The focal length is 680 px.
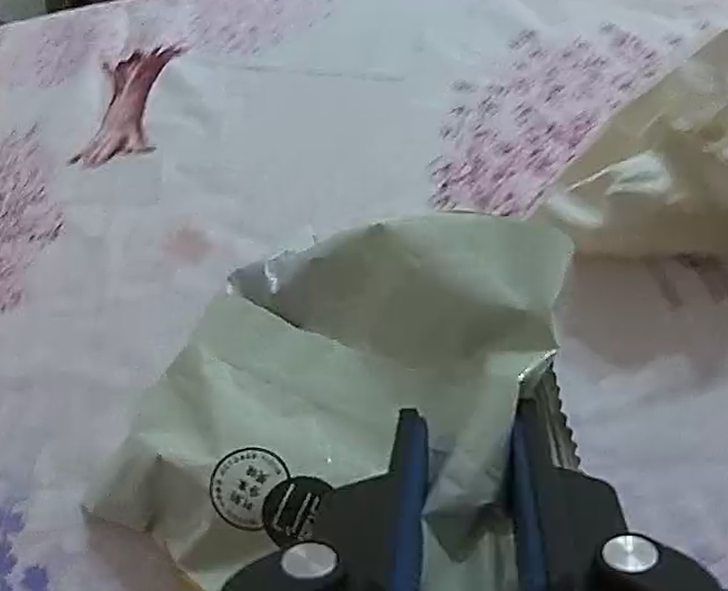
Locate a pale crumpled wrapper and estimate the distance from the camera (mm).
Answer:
[364,364], 140 mm

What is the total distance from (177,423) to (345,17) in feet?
0.873

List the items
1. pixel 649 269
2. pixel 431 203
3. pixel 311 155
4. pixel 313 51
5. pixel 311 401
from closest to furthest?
pixel 311 401 < pixel 649 269 < pixel 431 203 < pixel 311 155 < pixel 313 51

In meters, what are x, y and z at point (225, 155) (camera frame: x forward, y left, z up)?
(0.263, 0.056, 0.054)

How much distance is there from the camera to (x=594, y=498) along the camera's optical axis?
85 millimetres

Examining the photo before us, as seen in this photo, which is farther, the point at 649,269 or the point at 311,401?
the point at 649,269

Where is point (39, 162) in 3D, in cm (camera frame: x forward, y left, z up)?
(27.0, 14.3, 5.5)

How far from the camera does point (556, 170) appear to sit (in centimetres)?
24.8

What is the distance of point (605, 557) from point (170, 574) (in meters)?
0.119

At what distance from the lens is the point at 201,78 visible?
0.306 metres

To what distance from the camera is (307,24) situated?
337 millimetres

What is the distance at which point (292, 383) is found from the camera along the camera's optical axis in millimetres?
142

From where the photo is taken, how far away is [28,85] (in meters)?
0.317

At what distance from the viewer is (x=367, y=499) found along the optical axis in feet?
0.292

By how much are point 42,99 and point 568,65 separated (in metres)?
0.260

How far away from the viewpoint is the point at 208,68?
31.2 cm

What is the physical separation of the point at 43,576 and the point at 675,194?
206 mm

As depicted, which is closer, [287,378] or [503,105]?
[287,378]
